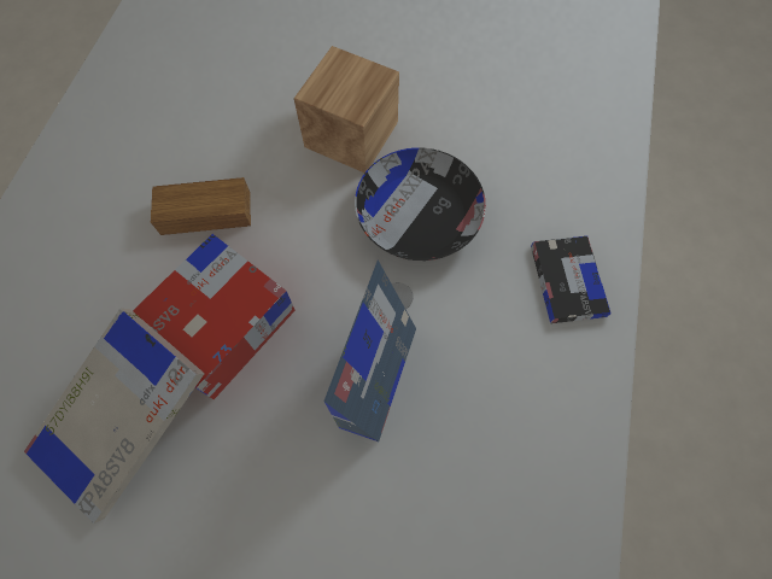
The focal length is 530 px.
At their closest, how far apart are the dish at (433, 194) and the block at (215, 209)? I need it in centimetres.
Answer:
8.4
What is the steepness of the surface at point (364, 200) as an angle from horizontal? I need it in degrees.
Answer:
52
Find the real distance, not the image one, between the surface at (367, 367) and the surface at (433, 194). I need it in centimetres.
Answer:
17.3
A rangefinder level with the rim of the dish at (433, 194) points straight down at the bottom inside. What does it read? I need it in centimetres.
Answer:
1.7
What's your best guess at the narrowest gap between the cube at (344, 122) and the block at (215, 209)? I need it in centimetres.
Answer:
6.1
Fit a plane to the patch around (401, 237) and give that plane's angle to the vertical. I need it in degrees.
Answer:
90
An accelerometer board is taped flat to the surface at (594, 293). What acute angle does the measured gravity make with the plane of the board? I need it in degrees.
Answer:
90
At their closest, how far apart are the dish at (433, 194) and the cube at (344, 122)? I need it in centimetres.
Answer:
0.9
